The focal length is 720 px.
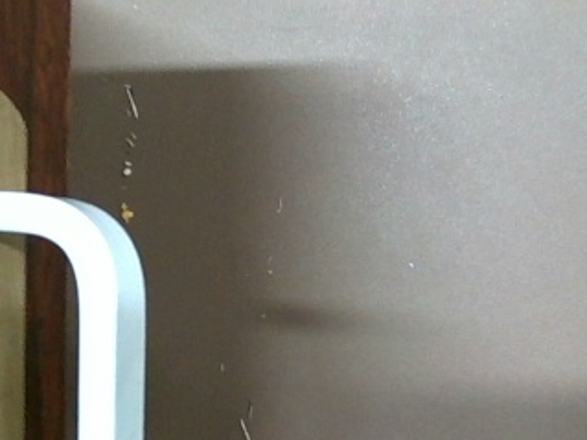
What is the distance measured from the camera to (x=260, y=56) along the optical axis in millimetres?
283

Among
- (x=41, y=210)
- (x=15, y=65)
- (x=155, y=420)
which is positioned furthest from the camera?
(x=155, y=420)

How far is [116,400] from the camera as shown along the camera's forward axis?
13.2 cm

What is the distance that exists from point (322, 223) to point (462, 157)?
0.058 meters

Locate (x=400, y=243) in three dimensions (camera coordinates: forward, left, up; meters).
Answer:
(0.265, -0.040, -0.009)

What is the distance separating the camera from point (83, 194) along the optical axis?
0.999ft

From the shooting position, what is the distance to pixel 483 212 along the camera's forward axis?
0.256m

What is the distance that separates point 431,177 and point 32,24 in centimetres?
14.3

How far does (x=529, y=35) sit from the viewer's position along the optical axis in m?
0.253

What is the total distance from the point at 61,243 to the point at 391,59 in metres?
0.165

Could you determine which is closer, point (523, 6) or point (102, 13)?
point (523, 6)

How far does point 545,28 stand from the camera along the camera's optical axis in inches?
9.91

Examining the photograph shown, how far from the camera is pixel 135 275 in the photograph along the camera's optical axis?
5.43 inches

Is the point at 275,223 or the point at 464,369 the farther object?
the point at 275,223

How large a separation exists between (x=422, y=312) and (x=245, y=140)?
9.5cm

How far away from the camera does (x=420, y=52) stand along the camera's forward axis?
265 millimetres

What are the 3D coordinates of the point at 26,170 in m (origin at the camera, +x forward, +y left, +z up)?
(0.170, 0.060, 0.011)

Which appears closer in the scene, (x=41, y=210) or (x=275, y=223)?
(x=41, y=210)

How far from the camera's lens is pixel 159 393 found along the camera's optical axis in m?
0.293

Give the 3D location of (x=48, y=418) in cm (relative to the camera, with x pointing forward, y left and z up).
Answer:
(17.3, 5.9, -4.8)

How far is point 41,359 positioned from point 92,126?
15.2cm

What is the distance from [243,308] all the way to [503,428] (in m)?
0.110

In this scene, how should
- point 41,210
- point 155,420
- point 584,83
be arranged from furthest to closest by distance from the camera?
point 155,420 → point 584,83 → point 41,210
